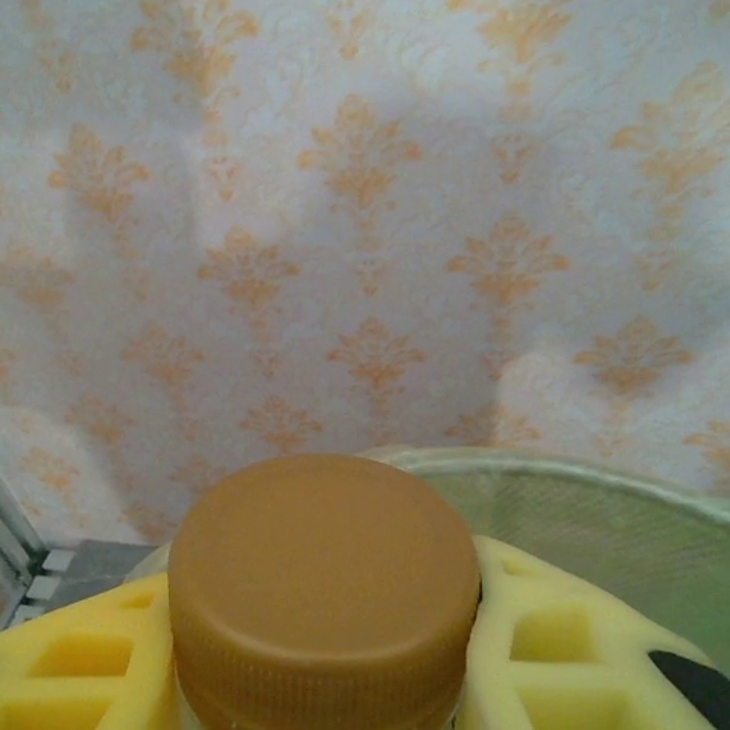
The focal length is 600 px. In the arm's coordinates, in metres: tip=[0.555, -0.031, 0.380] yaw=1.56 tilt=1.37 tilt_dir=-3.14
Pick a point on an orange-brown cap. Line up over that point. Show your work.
Orange-brown cap: pixel (324, 586)
Spot straight below the gripper: (311, 587)
Gap right in the image ≈ 0.004 m
Gap up in the image ≈ -0.013 m
Image right, in the arm's axes = (cos(yaw), sin(yaw)) = (cos(1.56), sin(1.56)) = (0.011, 1.000)
Image up, in the arm's axes = (-sin(yaw), cos(yaw)) = (-1.000, 0.011)
Move = gap right · image right + gap up · image up = 0.004 · (0.011, 1.000) + (-0.013) · (-1.000, 0.011) = (0.013, 0.004) m
New position = tip + move = (0.555, -0.031) + (0.013, 0.004) = (0.568, -0.027) m
Distance to move = √(0.013² + 0.004²) = 0.014 m
Lined up before the move (within 0.02 m)? 0.014 < 0.02, so yes
